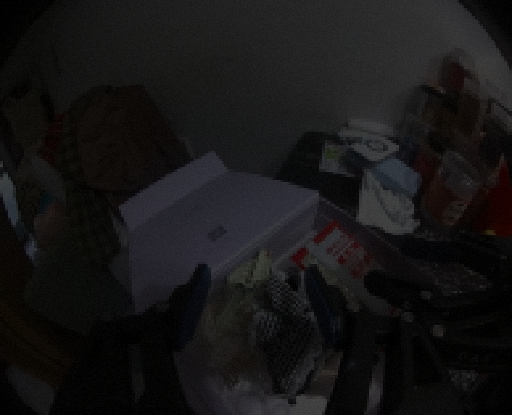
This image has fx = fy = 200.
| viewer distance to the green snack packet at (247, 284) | 143 millimetres. |
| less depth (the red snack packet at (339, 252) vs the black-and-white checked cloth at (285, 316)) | The black-and-white checked cloth. |
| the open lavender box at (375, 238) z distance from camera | 169 millimetres. |
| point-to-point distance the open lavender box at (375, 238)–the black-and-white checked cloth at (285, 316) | 118 millimetres. |
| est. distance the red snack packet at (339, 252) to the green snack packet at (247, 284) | 90 millimetres. |
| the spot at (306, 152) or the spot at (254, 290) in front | The spot at (254, 290). |
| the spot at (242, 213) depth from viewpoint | 221 millimetres. |
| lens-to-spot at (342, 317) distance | 70 millimetres. |
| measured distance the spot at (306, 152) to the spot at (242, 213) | 228 millimetres. |
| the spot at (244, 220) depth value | 205 millimetres. |
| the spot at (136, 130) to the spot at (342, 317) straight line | 664 millimetres. |
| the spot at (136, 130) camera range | 491 millimetres. |
